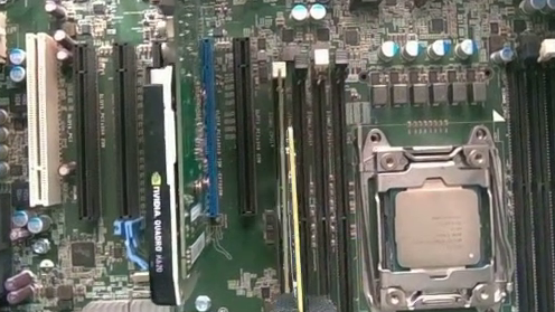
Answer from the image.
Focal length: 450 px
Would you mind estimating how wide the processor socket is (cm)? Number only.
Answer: 4.4
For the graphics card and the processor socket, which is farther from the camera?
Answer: processor socket
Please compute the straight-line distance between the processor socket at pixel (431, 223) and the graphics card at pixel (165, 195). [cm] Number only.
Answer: 13.8
